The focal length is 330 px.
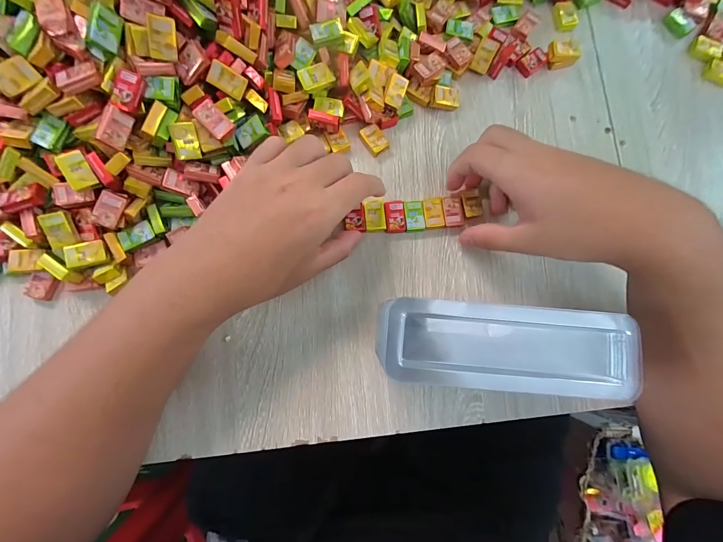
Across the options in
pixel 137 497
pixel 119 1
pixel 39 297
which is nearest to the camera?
pixel 119 1

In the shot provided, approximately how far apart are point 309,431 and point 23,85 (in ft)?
1.04

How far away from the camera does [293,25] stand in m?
0.27

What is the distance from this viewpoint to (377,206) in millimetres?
281

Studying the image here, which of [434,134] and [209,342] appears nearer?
[209,342]

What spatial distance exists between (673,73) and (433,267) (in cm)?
31.4

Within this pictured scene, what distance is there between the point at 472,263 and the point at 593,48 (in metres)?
0.25

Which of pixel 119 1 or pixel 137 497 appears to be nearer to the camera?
pixel 119 1

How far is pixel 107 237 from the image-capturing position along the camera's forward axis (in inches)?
10.14

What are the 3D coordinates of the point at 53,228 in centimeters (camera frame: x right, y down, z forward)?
(-22.9, -3.2, 24.3)

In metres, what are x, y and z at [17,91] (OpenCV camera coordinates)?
(-0.233, -0.122, 0.222)

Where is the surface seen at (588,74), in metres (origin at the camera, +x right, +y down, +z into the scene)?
(0.219, -0.189, 0.316)

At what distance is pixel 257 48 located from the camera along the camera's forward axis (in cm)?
25.3

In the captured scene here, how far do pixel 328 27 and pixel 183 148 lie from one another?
152 millimetres

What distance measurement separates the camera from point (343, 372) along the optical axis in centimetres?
26.7

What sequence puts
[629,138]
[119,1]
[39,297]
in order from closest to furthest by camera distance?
[119,1] → [39,297] → [629,138]

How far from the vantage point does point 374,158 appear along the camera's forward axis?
0.29 metres

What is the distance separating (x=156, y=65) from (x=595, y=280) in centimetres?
38.4

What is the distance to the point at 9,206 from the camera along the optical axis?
0.23m

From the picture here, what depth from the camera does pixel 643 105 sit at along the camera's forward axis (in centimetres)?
31.7

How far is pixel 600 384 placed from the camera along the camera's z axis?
0.19 metres

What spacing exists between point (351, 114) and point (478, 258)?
0.557 feet

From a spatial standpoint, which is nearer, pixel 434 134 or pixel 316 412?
pixel 316 412
